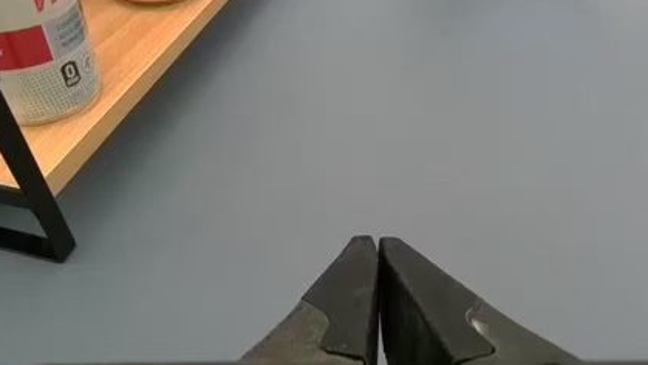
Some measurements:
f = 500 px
**Is the spot at pixel (237, 334) in front of the spot at pixel (166, 54), as seen from the camera? Format: JSON**
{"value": true}

**Let me know the depth of the spot at pixel (56, 164). Report lengths in cm. No need to be exact. Format: JSON**
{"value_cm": 22}

**Distance, the spot at pixel (121, 328) to the spot at pixel (166, 54)? Report lengths in cm. No need to be exact. Format: JSON**
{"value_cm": 16}

